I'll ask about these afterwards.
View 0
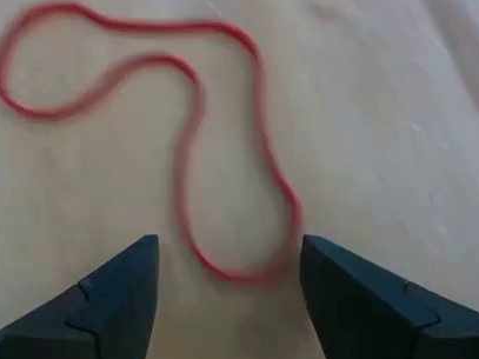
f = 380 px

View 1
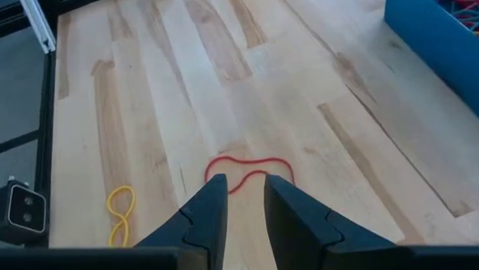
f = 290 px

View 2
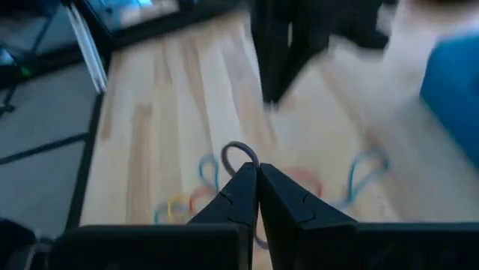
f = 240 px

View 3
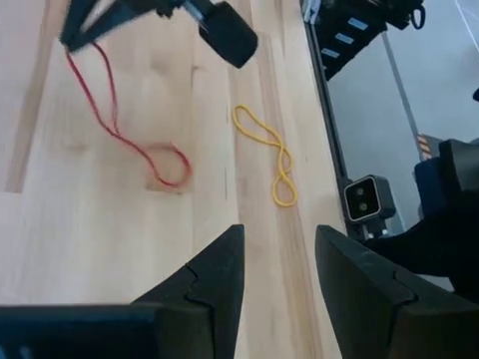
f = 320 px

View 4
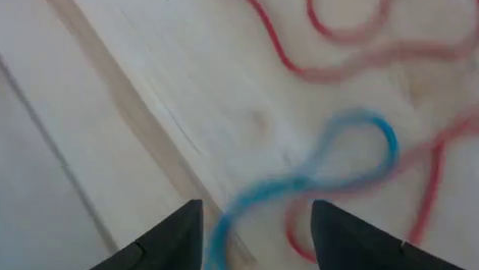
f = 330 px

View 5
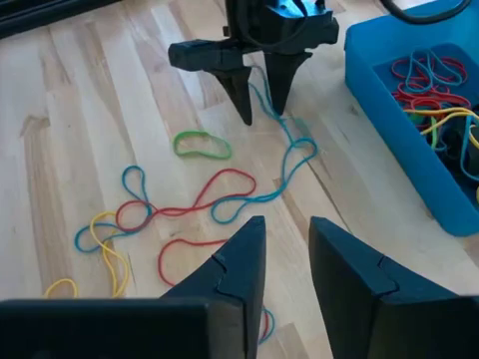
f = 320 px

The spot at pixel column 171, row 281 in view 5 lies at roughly 31.4 centimeters from the camera.
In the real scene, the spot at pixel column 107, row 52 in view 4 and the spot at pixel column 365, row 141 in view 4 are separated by 11.9 centimeters, point to point.
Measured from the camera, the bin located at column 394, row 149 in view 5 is 33.6 centimeters away.
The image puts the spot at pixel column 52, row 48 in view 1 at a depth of 47.5 centimeters.
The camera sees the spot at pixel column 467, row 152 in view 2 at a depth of 24.8 centimeters.
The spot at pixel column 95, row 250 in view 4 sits 13.2 centimeters from the camera.
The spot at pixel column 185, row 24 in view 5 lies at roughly 49.5 centimeters from the camera.
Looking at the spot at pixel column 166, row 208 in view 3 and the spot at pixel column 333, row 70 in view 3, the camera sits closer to the spot at pixel column 166, row 208 in view 3.
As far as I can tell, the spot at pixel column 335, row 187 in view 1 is 27.8 centimeters from the camera.
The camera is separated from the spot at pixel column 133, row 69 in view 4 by 14.9 centimeters.
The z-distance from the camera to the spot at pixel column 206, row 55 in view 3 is 38.2 centimeters.
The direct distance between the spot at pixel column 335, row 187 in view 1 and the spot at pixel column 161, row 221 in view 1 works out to 17.1 centimeters.
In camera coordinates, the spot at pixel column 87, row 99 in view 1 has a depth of 39.4 centimeters.
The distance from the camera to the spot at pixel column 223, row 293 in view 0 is 10.2 centimeters.
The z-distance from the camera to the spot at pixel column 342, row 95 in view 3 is 194.0 centimeters.
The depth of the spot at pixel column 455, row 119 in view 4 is 13.5 centimeters.
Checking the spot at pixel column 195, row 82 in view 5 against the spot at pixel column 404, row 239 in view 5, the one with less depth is the spot at pixel column 404, row 239 in view 5.
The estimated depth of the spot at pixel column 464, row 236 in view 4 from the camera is 12.5 centimeters.
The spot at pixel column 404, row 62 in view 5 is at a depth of 40.6 centimeters.
